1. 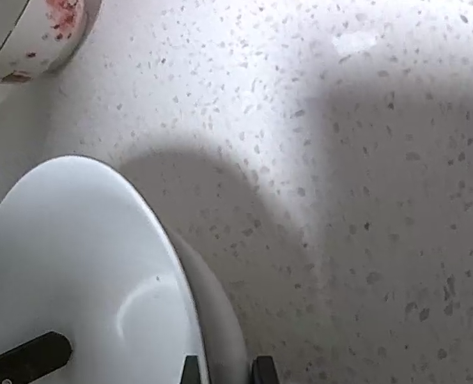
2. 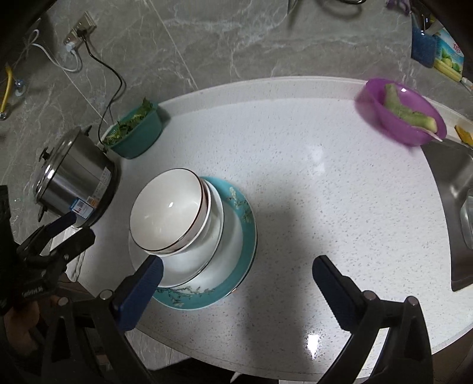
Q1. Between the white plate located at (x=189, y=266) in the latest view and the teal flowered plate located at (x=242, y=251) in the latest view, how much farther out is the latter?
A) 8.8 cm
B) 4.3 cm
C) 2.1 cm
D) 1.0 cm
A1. B) 4.3 cm

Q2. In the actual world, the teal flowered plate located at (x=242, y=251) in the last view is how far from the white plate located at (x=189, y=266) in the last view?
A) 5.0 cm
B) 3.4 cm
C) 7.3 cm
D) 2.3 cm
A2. C) 7.3 cm

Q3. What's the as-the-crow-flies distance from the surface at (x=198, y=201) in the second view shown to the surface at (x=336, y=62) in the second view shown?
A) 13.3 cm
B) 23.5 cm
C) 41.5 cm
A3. C) 41.5 cm

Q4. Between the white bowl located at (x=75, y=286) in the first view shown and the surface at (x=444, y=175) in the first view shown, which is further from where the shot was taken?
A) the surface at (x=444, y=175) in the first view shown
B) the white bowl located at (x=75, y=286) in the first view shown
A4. B) the white bowl located at (x=75, y=286) in the first view shown

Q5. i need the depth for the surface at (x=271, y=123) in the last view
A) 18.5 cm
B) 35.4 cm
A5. B) 35.4 cm

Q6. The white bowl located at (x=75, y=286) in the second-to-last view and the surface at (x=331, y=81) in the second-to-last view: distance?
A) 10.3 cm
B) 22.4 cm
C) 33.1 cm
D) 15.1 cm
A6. D) 15.1 cm

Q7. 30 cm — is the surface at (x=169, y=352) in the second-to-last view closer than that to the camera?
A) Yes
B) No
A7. A) Yes

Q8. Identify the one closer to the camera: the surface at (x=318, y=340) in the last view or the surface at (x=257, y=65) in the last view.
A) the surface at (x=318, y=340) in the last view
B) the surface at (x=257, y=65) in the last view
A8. A) the surface at (x=318, y=340) in the last view

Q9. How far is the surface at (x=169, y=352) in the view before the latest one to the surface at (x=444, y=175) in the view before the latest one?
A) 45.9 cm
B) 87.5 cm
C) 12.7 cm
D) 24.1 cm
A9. C) 12.7 cm

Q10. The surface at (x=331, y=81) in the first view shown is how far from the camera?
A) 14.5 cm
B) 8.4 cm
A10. A) 14.5 cm

